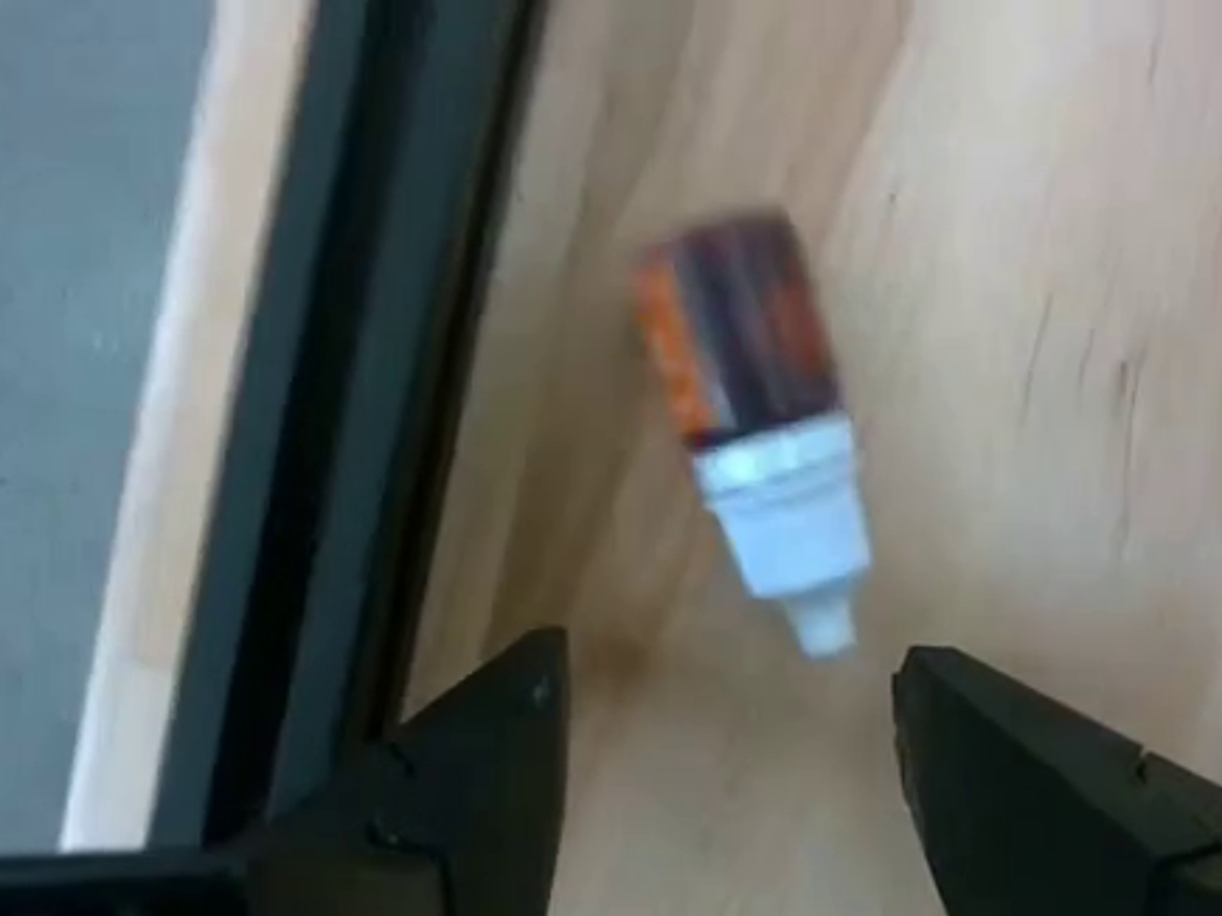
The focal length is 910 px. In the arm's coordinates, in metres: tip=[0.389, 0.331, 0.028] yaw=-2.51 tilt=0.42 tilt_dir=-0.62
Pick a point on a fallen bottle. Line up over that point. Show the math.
Fallen bottle: at (757, 417)
Going straight down, the gripper lands at: (745, 670)
Gap right in the image ≈ 0.003 m
Gap up in the image ≈ 0.029 m
Image right, in the arm's axes = (cos(yaw), sin(yaw)) = (cos(-2.51), sin(-2.51)) = (-0.807, -0.590)
Image up, in the arm's axes = (-sin(yaw), cos(yaw)) = (0.590, -0.807)
Move = gap right * image right + gap up * image up = 0.003 * (-0.807, -0.590) + 0.029 * (0.590, -0.807) = (0.015, -0.025) m
Goal = tip + move = (0.389, 0.331) + (0.015, -0.025) = (0.404, 0.306) m
Length of the move = sqrt(0.015^2 + (-0.025)^2) = 0.029 m
Lined up before moving (within 0.02 m)? 0.029 >= 0.02, so no
